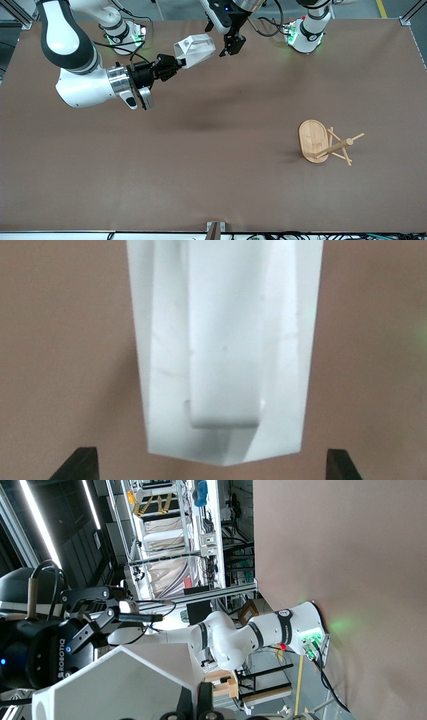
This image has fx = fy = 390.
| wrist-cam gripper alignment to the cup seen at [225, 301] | right 0.6 cm, up 7.3 cm |
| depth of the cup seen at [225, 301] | 14.3 cm |
